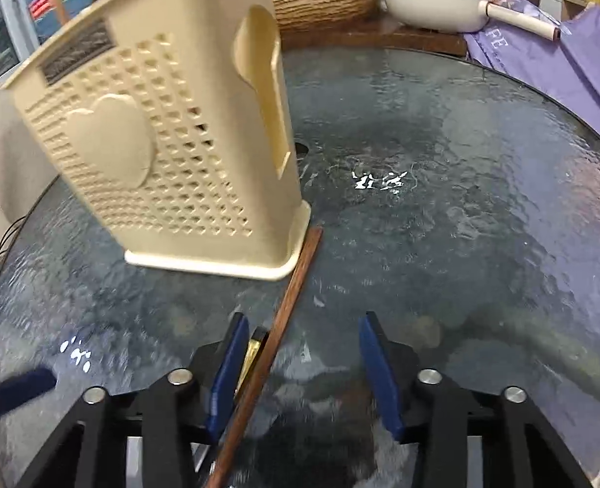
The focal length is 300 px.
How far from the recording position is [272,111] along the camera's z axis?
0.13 metres

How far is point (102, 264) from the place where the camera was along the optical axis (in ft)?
0.68

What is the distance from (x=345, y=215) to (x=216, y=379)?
5.53 inches

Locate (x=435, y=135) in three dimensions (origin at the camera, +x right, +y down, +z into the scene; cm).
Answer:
(12.3, -9.8, 24.2)

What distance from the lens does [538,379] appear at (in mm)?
104

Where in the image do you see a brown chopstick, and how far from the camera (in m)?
(288, 302), 0.153 m

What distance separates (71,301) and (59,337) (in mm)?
33

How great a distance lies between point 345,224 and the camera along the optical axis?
0.19 m

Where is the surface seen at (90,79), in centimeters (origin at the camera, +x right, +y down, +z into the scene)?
(-8.2, -6.4, 8.3)

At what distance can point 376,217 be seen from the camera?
0.19 metres

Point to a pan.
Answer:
[435, 4]

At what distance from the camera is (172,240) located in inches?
6.58

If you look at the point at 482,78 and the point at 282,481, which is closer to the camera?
the point at 282,481

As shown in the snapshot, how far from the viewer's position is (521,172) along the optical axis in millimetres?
196

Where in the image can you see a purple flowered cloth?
[596,72]

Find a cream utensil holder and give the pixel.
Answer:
(167, 134)

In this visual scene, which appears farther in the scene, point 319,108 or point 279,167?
point 319,108

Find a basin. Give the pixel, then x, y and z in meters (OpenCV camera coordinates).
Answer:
[324,4], at (0.057, -0.577, 0.557)

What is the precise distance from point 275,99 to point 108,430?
0.14 m

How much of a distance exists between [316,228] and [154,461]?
0.16 metres

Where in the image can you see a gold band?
[250,353]

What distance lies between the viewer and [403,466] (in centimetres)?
9.7

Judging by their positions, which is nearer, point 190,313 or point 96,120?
point 96,120
